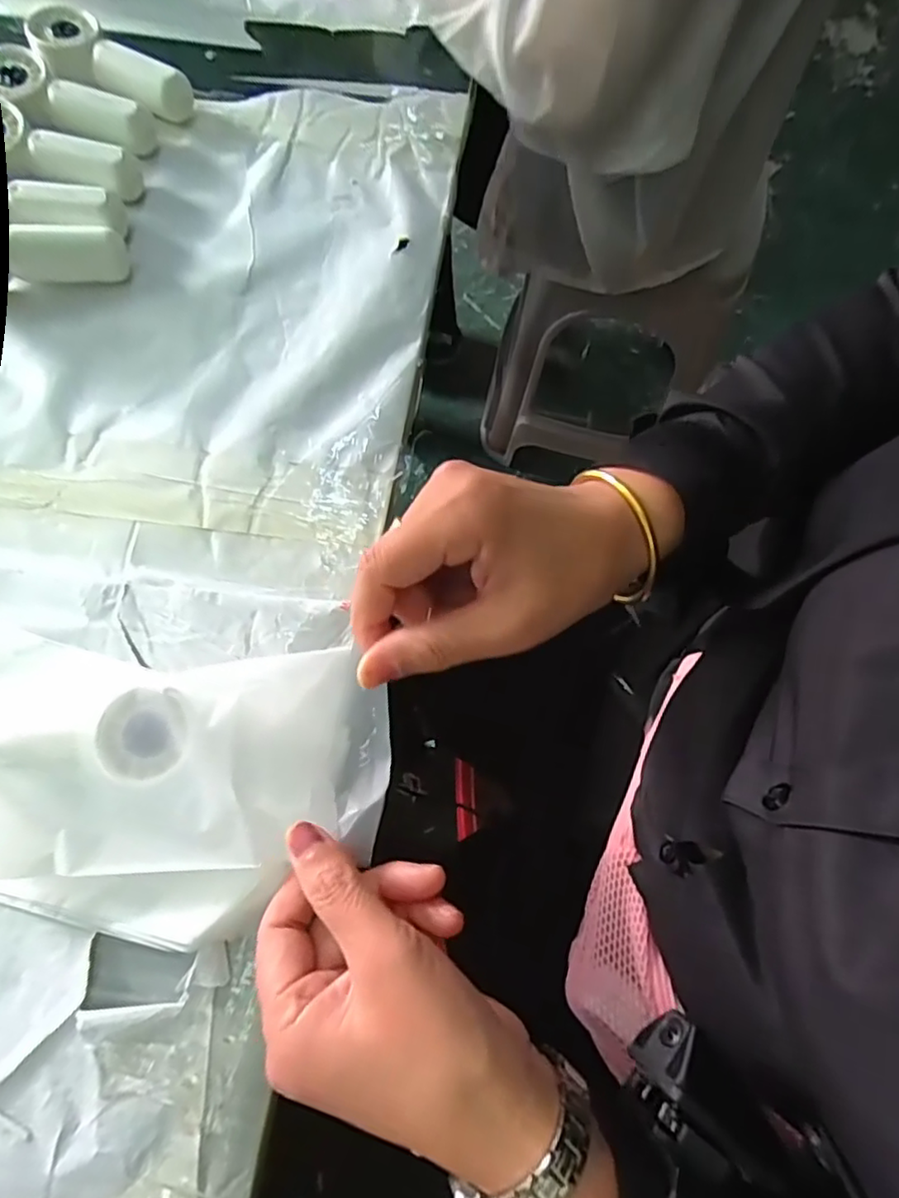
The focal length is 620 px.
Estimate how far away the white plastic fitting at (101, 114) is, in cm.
40.9
